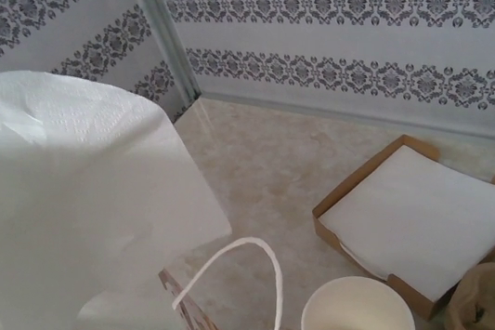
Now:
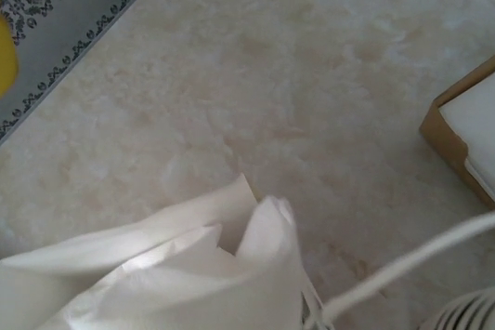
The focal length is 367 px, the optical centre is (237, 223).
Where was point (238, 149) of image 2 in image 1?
[195, 264]
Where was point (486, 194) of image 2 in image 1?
[360, 266]
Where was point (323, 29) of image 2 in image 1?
[247, 179]
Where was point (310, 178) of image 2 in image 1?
[246, 276]
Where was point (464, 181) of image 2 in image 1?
[349, 261]
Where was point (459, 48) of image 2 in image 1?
[334, 179]
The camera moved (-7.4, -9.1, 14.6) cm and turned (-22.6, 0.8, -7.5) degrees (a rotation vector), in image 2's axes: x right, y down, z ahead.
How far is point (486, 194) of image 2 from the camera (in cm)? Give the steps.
Same point in image 1: (360, 266)
Lens distortion: small
With the camera's turn undone = (360, 266) rotated by (22.6, -0.8, 7.5) degrees = (360, 135)
Disparity in x = 360 - 486 = -126 px
Pixels from centre = 360 - 237 = 123 px
Depth = (focal length * move right - pixels from centre * move ahead) / disparity = (367 * (-7.4) - 123 * 14.6) / (-126) = (-2715.8 - 1795.8) / (-126) = -4511.6 / (-126) = 35.8 cm
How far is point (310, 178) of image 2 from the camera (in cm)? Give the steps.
Same point in image 1: (246, 276)
Lens distortion: small
With the camera's turn undone = (246, 276) rotated by (22.6, -0.8, 7.5) degrees = (244, 130)
Disparity in x = 244 - 310 = -66 px
Pixels from centre = 244 - 237 = 7 px
Depth = (focal length * move right - pixels from centre * move ahead) / disparity = (367 * (-7.4) - 7 * 14.6) / (-66) = (-2715.8 - 102.2) / (-66) = -2818 / (-66) = 42.7 cm
